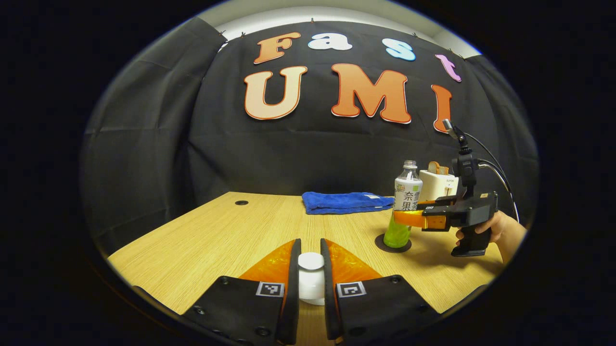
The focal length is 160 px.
Estimate, in the real 3D scene, the distance from pixel (373, 262) to pixel (191, 254). Tell me briefly.
=> That's roughly 0.378 m.
I want to know how far pixel (354, 154) is from the camera. Tell me briefly.
=> Estimated at 0.588 m.
Kindly provide the distance between pixel (203, 211) and pixel (337, 80). Tell me briefly.
=> roughly 0.777 m
I need to know which of pixel (416, 93) and pixel (191, 254) is farther from the camera. Tell me briefly.
=> It's pixel (416, 93).
Measure the straight-line distance from pixel (416, 93) to pixel (274, 125). Tell me briefly.
=> Estimated: 0.694 m.
Does pixel (337, 80) lie farther from the camera than pixel (203, 211)?
=> Yes.
Depth reading at pixel (274, 125)? Tell me briefly.
=> It's roughly 0.594 m from the lens.
Depth estimate for pixel (373, 262), please. Tell me briefly.
=> Roughly 0.243 m from the viewpoint.
